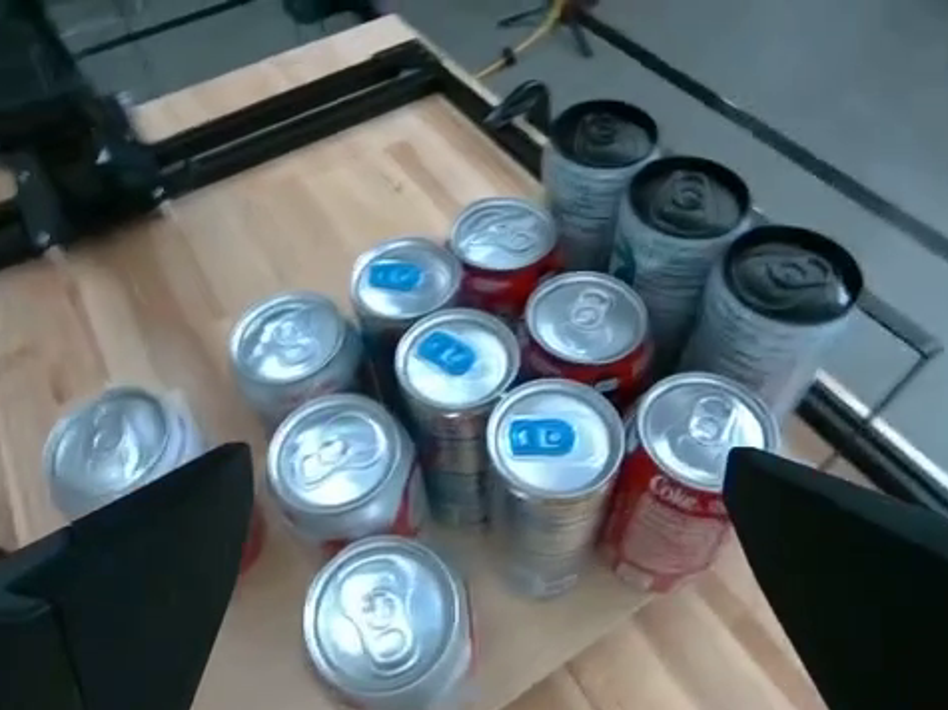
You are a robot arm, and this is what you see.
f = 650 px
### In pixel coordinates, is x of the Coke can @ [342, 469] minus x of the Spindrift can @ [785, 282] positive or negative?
negative

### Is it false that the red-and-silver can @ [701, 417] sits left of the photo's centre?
yes

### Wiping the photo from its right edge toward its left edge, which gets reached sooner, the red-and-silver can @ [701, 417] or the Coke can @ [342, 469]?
the red-and-silver can

